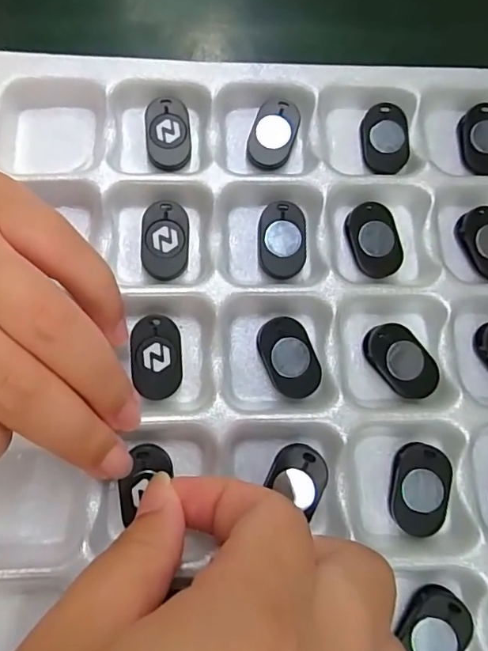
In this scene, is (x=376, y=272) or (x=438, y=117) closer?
(x=376, y=272)

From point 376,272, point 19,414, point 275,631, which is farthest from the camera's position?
point 376,272

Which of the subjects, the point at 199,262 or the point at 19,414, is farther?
the point at 199,262

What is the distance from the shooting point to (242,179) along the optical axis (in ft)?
0.63

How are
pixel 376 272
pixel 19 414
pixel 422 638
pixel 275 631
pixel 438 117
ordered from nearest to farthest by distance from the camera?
1. pixel 275 631
2. pixel 19 414
3. pixel 422 638
4. pixel 376 272
5. pixel 438 117

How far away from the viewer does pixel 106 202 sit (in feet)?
0.62

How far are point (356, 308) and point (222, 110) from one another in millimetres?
99

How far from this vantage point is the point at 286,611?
4.43 inches

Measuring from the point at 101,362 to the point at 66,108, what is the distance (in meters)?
0.12

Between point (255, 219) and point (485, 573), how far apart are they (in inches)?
5.58

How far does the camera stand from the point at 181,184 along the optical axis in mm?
191

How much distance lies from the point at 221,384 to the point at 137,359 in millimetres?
31

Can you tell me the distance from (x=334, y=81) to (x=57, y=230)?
0.430ft

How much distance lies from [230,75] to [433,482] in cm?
17.0

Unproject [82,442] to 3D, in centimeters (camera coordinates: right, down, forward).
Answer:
(-4.7, 3.4, 15.0)

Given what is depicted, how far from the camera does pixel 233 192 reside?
19.6cm

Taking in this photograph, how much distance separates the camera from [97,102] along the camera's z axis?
200mm

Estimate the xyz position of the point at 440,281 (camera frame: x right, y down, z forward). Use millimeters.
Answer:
(72, -16, 189)

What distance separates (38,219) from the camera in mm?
148

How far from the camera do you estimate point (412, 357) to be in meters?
0.19

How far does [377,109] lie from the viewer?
8.05 inches

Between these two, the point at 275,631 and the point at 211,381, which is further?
the point at 211,381

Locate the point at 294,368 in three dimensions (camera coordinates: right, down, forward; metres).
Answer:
(0.018, 0.015, 0.183)
